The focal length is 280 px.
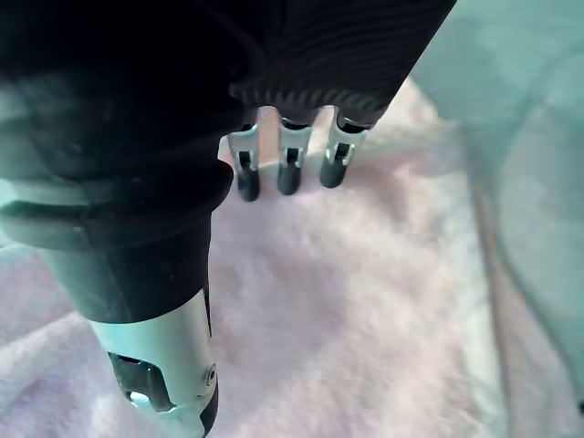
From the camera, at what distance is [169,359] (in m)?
0.072

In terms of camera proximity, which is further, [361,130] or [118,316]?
[361,130]

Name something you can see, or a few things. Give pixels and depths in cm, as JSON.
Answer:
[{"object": "towel", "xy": [365, 301], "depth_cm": 21.6}]

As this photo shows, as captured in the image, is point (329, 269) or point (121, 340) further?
point (329, 269)

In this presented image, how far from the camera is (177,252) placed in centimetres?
6.0

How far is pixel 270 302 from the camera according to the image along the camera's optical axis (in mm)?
212

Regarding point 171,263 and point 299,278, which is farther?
point 299,278

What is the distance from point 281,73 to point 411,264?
0.201m

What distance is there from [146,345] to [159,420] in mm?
32

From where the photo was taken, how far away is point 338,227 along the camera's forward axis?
0.753 feet

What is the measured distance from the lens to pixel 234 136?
15.3cm

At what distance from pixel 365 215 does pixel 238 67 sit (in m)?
0.195

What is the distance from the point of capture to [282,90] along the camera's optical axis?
0.236ft

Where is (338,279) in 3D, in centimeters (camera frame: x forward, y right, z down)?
(22.1, 4.3, 4.0)

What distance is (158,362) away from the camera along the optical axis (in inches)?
2.79

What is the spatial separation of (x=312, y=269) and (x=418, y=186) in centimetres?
11.8

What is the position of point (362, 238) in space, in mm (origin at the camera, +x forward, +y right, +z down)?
(228, 65, 7)

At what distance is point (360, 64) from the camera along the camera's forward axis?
0.068 meters
